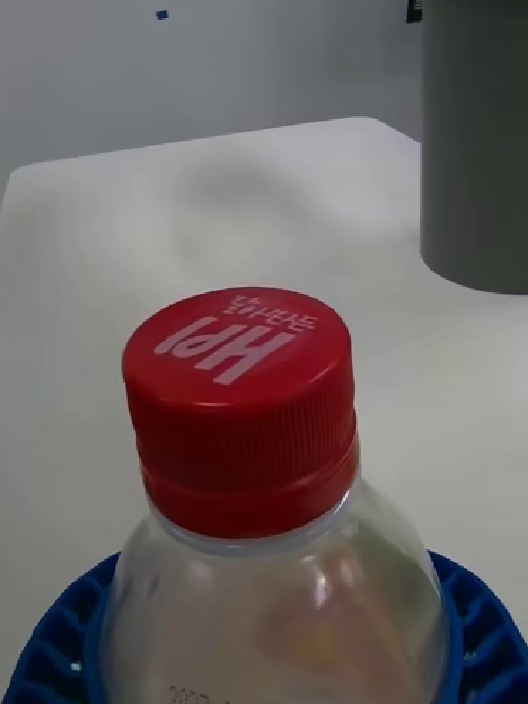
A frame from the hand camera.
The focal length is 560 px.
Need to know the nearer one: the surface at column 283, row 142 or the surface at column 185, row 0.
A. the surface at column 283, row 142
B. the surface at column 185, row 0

A. the surface at column 283, row 142

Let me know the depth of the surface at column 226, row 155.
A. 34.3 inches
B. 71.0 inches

A. 34.3 inches

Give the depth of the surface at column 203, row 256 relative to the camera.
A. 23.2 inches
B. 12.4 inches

A. 23.2 inches

